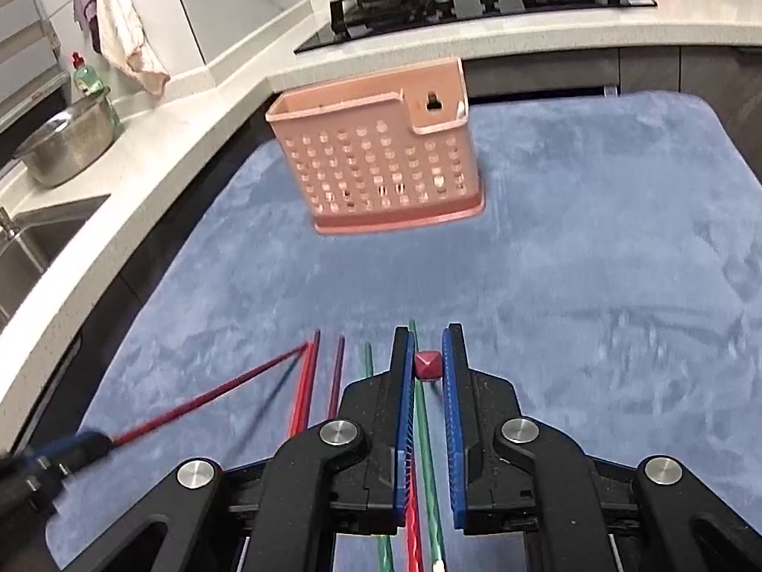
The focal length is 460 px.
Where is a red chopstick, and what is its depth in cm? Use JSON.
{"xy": [230, 385], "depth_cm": 36.3}
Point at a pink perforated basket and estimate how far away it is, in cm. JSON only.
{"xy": [379, 149], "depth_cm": 41.6}
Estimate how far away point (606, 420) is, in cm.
27.3
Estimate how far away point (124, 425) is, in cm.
34.3
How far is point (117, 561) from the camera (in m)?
0.04
